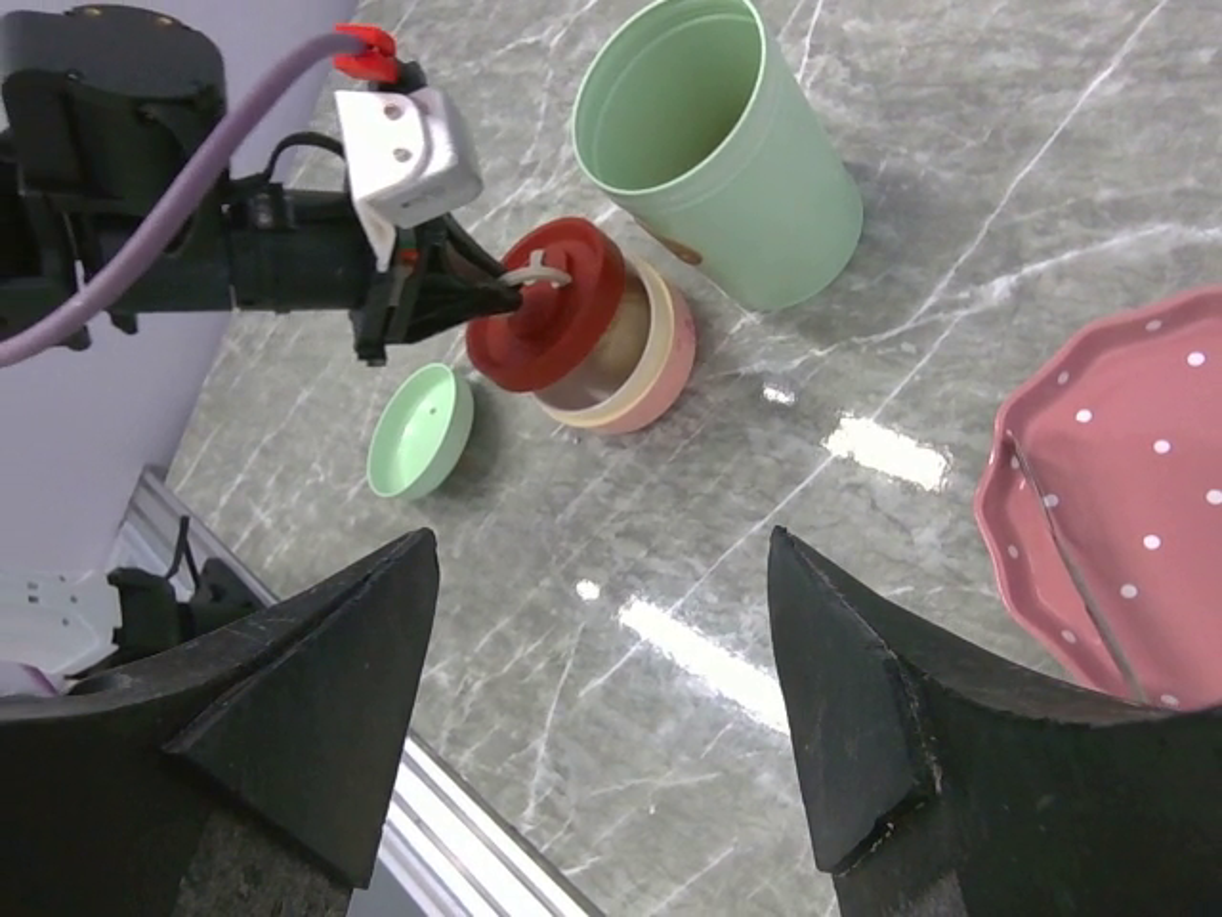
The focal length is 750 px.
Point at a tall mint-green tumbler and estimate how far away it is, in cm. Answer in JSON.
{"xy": [764, 211], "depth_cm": 37.4}
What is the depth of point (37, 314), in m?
0.288
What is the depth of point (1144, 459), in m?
0.347
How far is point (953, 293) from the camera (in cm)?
41.6
